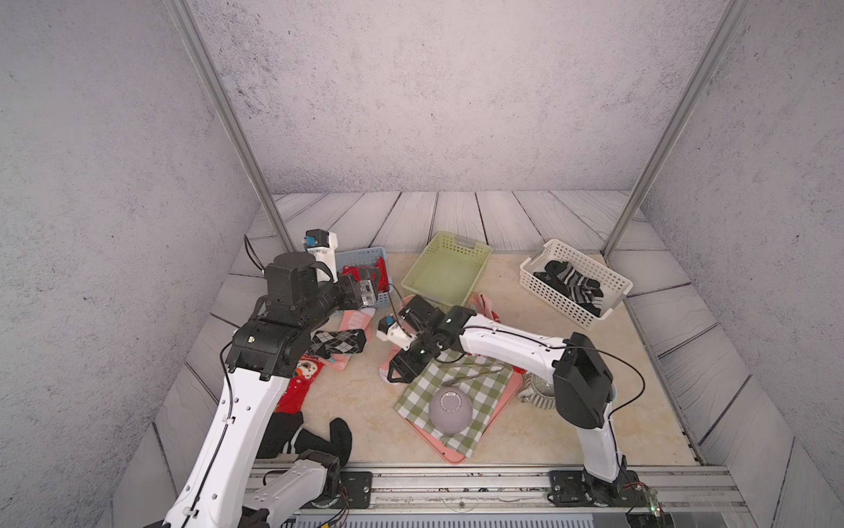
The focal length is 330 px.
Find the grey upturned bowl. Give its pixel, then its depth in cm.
(451, 409), 79.8 cm
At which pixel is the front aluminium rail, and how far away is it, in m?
(415, 486), 0.759 m
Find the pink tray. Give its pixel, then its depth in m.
(513, 387), 0.887 m
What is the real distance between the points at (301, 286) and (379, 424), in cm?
52.5
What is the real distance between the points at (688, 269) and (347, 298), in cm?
88.7
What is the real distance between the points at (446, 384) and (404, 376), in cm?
20.0
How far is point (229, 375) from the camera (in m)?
0.41
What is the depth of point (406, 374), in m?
0.74
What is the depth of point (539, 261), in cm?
116.7
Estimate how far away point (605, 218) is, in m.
1.16
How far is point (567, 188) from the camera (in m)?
1.07
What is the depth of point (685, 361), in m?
0.91
